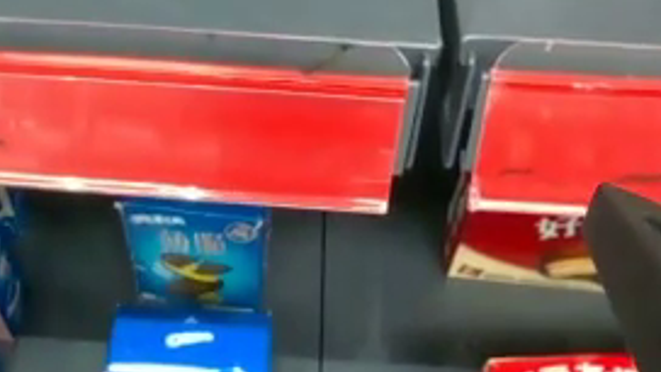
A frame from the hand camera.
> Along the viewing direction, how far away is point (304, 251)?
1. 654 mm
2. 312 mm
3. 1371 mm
1
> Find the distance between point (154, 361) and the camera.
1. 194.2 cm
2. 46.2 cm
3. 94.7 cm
2
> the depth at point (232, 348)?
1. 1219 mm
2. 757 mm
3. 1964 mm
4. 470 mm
4
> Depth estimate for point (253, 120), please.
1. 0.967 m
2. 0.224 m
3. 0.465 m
2
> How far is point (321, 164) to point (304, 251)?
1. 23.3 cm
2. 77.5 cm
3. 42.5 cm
3
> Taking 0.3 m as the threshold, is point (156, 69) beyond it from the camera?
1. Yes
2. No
2
